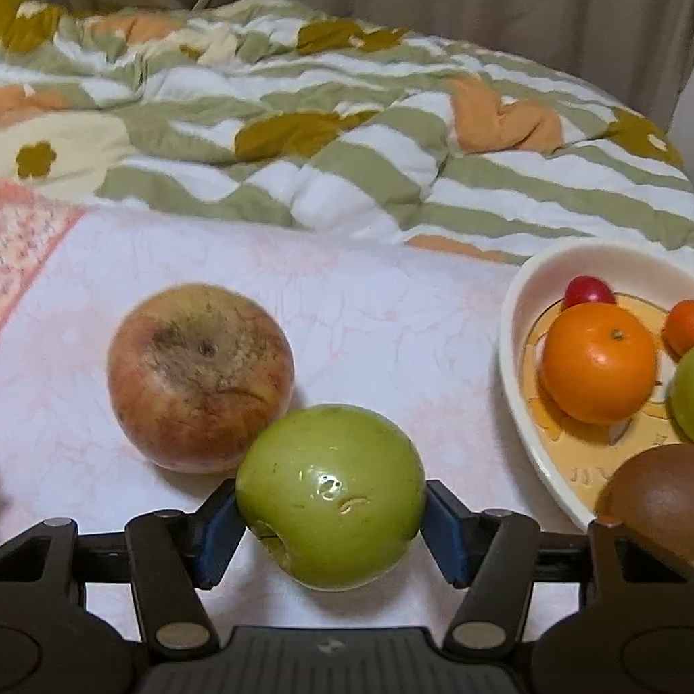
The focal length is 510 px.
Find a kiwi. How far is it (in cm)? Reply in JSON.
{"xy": [671, 500], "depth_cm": 16.1}
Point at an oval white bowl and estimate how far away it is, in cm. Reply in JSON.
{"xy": [515, 360], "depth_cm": 21.0}
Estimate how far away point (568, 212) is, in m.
0.62
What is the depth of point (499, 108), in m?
0.72
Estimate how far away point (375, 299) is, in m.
0.26
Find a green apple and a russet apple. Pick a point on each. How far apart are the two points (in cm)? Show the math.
Green apple: at (331, 506), depth ≈ 11.1 cm
Russet apple: at (201, 377), depth ≈ 16.0 cm
Difference across the image ≈ 5.0 cm
Depth difference = 16.0 − 11.1 = 4.9 cm
Distance = √(difference across the image² + depth difference²) = √(5.0² + 4.9²) = 7.0 cm
